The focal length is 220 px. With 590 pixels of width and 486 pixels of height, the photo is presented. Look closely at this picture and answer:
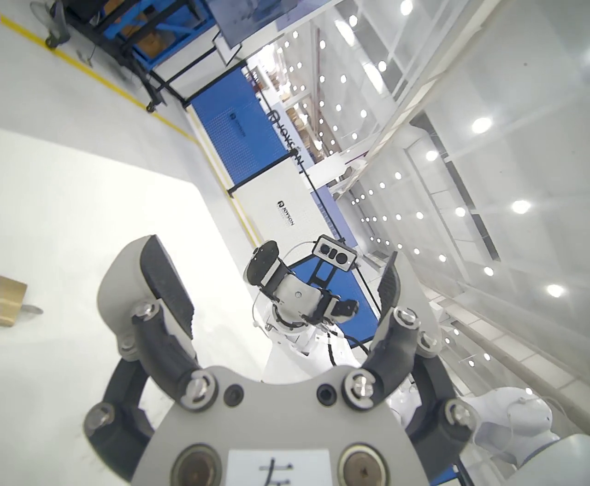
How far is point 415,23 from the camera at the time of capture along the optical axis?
11.126ft

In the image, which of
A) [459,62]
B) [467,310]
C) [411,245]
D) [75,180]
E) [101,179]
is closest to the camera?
[75,180]

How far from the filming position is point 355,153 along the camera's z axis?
5.572 m

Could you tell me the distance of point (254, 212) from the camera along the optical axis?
11.187 ft

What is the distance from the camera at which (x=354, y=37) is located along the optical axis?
4375mm

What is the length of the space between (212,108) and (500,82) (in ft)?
13.418

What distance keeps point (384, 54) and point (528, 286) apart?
538.2cm

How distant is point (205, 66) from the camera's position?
2859 mm

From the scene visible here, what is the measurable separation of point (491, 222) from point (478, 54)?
109.73 inches

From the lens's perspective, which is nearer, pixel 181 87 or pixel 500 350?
pixel 181 87

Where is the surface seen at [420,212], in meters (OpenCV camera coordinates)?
(3.424, -0.776, 5.581)

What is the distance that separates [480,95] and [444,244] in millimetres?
3373

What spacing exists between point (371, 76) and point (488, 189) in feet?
10.582

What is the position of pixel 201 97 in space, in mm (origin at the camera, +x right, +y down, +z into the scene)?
(-1285, -2185, 3234)

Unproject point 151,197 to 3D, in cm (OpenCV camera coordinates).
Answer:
(-30.0, -10.0, 48.0)

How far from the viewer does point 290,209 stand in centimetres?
329.7

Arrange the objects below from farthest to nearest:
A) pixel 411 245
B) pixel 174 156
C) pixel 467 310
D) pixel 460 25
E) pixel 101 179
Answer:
1. pixel 411 245
2. pixel 467 310
3. pixel 460 25
4. pixel 174 156
5. pixel 101 179

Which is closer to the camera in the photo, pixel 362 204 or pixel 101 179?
pixel 101 179

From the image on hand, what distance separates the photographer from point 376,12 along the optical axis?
3.832 meters

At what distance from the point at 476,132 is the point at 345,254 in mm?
4657

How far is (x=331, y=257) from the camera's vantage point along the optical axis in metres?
0.355

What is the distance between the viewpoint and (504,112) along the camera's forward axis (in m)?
2.862

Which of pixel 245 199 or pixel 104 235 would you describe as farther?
pixel 245 199
